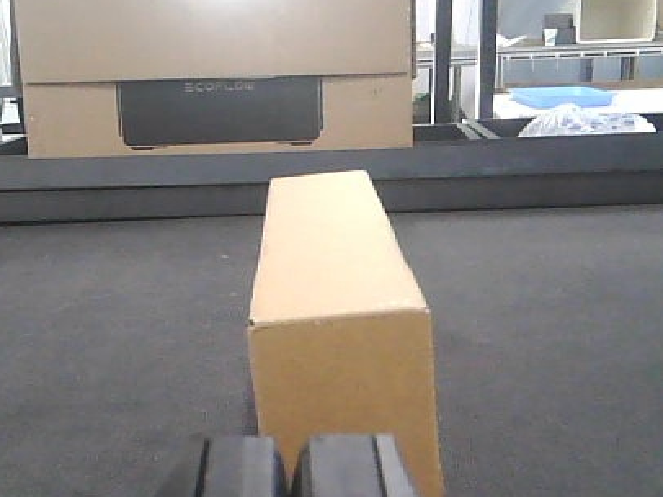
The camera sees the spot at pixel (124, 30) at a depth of 92.9 centimetres.
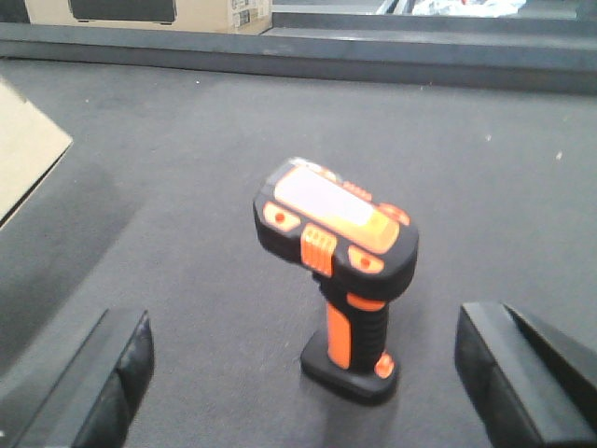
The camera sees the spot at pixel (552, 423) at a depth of 7.4 centimetres.
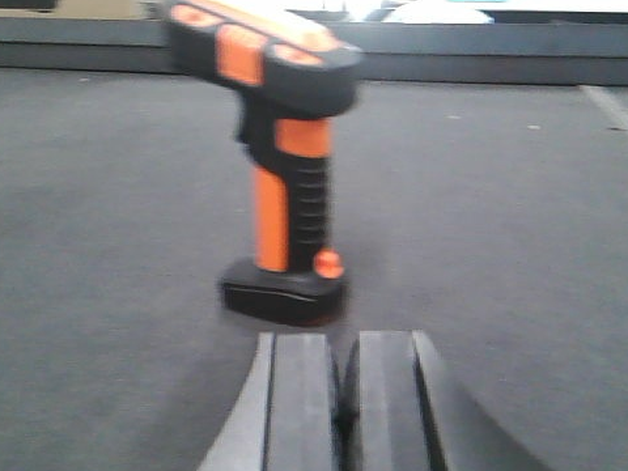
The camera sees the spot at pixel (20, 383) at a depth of 34.6 centimetres.
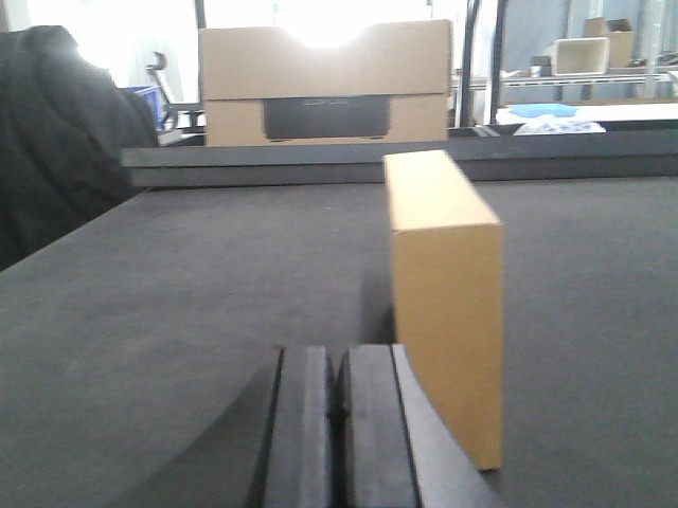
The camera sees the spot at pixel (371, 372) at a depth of 10.5 centimetres.
